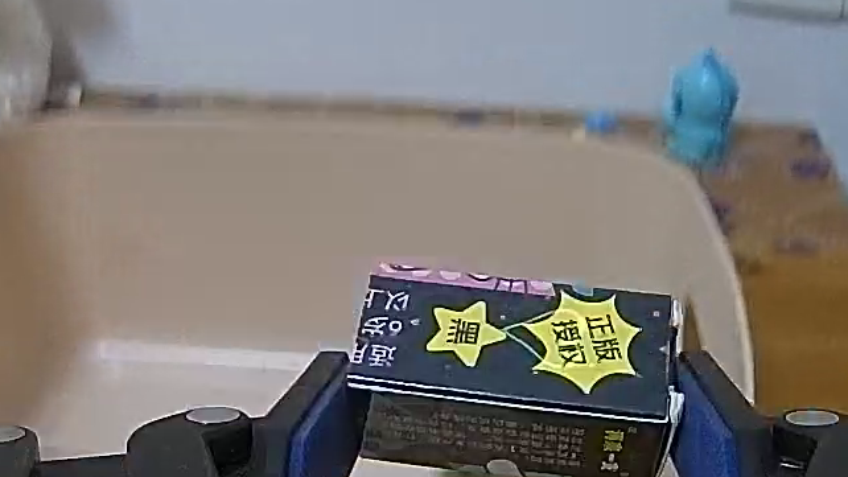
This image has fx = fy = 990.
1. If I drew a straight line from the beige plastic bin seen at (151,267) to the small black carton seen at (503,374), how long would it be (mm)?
329 millimeters
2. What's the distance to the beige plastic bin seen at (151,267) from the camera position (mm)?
419 millimeters
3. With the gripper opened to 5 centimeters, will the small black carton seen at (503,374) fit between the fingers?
Yes
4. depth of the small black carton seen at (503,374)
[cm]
13.2 centimeters
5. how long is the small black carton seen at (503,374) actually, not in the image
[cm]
4.4 centimeters
